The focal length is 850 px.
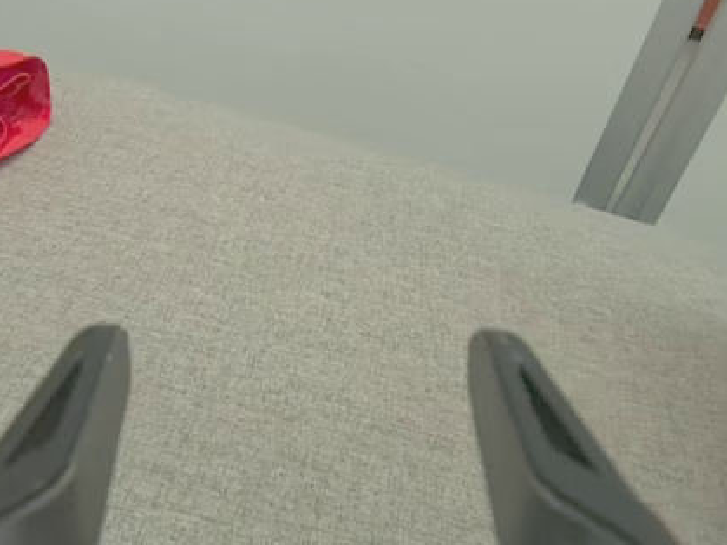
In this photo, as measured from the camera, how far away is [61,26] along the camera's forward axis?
75.9cm

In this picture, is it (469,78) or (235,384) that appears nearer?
(235,384)

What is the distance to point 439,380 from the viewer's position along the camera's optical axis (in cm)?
29.4

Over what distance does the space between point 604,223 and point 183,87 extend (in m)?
0.451

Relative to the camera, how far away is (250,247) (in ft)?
1.101

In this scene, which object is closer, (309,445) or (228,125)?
(309,445)

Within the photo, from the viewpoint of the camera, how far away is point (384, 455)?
10.14 inches

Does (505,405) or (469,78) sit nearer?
(505,405)

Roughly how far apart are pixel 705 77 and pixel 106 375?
28.71 inches

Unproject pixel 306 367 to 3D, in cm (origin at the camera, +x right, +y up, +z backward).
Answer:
(-1.9, -3.1, -28.3)

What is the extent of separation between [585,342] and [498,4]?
1.497 ft

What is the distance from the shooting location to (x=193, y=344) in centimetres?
27.8

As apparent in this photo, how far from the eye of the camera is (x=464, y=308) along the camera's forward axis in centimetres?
33.7

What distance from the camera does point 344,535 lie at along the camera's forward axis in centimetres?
23.0

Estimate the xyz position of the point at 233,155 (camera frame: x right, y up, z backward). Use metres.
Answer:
(-0.063, 0.057, -0.407)

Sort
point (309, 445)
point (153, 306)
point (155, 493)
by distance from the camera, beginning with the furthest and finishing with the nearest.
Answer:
point (153, 306) → point (309, 445) → point (155, 493)

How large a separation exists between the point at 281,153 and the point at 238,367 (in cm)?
17.7

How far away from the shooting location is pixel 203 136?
1.388 feet

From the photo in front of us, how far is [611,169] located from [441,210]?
16.41 inches

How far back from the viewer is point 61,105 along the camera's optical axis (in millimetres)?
413

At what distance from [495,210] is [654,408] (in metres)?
0.150

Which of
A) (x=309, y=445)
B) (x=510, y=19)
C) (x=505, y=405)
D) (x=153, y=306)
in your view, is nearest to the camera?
(x=505, y=405)

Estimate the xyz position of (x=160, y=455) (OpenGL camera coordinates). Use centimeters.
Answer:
(-5.8, -5.2, -23.5)
